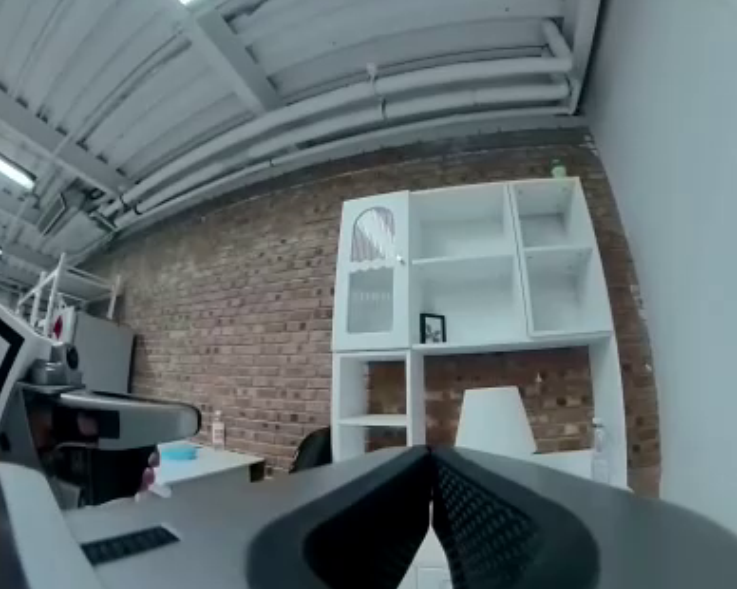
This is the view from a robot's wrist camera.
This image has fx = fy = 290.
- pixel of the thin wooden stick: not in the image
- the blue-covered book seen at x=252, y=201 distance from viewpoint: not in the image
